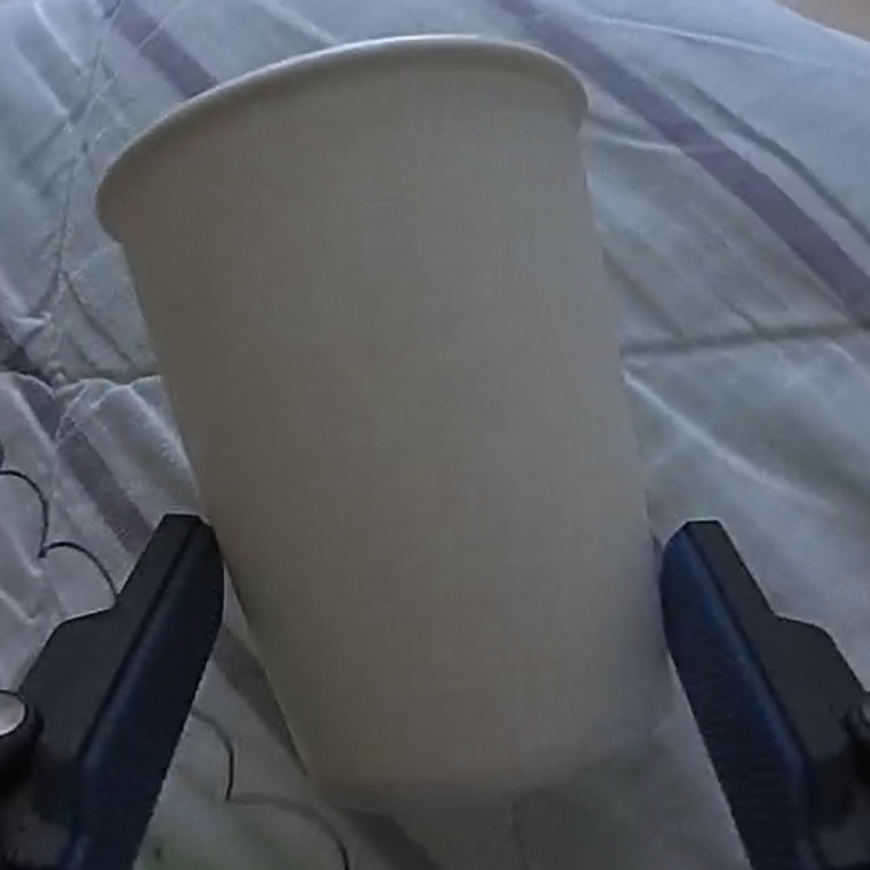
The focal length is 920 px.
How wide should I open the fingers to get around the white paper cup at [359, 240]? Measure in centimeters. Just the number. 5.6
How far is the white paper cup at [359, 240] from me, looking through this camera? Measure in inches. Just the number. 4.0
